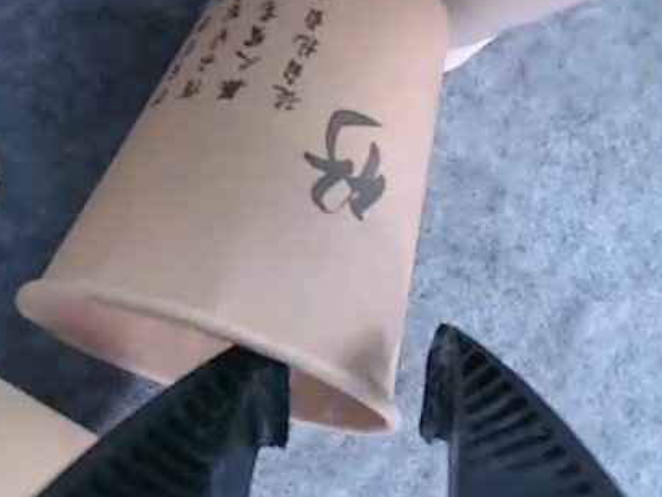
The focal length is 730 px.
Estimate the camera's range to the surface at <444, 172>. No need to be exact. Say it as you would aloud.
Two hundred seven millimetres

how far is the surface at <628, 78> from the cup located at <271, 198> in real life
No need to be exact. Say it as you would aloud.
One hundred sixty-three millimetres

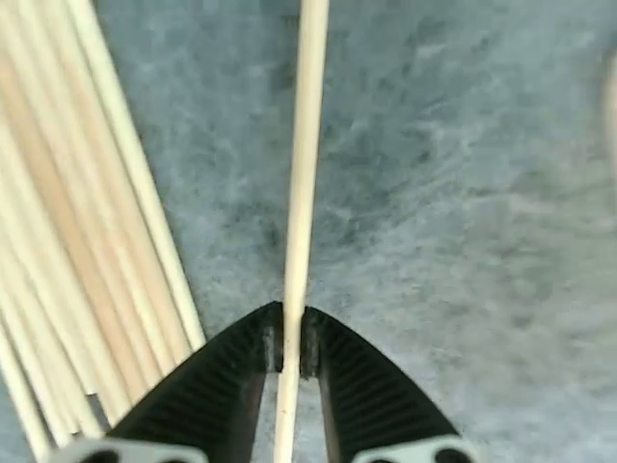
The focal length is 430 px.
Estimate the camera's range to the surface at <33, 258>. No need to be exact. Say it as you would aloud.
One hundred twenty-four millimetres

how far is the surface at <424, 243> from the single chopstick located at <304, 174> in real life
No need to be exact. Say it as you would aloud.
Forty-one millimetres

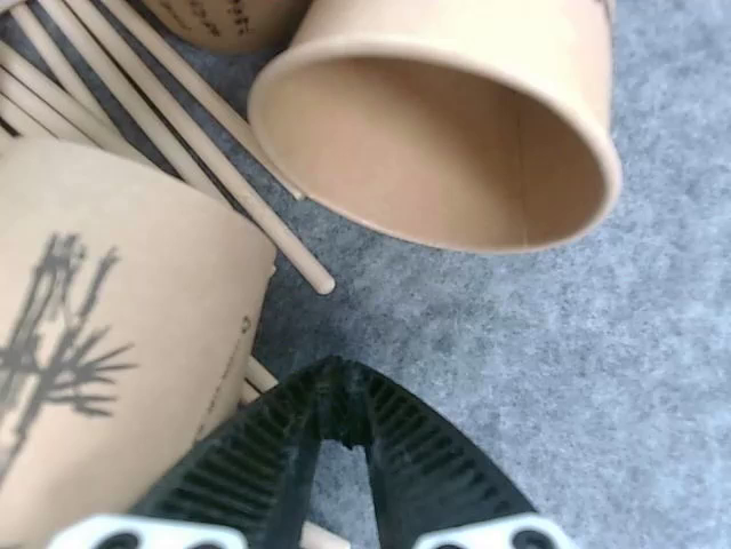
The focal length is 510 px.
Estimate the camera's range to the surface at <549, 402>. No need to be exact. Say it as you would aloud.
One hundred thirty-two millimetres

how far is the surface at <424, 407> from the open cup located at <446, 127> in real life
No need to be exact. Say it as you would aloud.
Seventy-two millimetres

